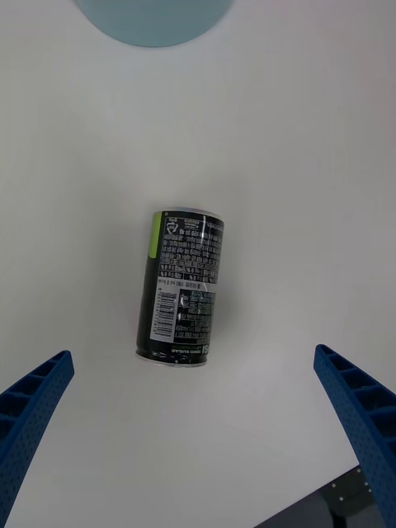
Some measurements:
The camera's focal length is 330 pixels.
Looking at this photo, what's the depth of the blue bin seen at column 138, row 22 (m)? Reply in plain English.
In this image, the depth of the blue bin seen at column 138, row 22 is roughly 0.240 m.
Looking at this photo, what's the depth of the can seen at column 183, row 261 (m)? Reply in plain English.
In this image, the depth of the can seen at column 183, row 261 is roughly 0.210 m.
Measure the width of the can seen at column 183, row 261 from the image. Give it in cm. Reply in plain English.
A grasp on the can seen at column 183, row 261 requires a jaw opening of about 4.9 cm.
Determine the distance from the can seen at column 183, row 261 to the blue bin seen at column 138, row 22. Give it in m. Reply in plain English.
The blue bin seen at column 138, row 22 lies at a distance from the can seen at column 183, row 261 of about 0.185 m.
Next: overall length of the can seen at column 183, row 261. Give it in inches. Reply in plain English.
End to end, the can seen at column 183, row 261 spans about 3.9 in.
